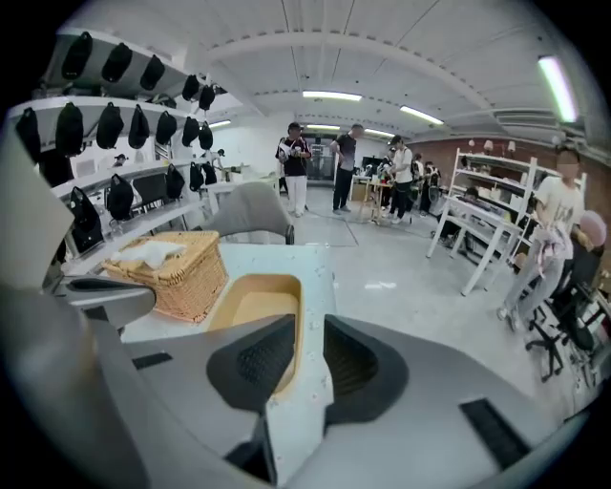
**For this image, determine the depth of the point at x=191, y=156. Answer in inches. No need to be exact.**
It's about 38 in away.

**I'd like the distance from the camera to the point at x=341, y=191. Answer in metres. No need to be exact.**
Looks like 2.80 m.

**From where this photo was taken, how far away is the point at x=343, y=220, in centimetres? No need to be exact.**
The camera is 257 cm from the point at x=343, y=220.

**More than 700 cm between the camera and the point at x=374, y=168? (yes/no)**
no

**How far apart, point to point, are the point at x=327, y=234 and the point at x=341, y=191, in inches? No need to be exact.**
Roughly 50 in.

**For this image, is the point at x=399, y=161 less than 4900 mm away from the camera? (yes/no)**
yes

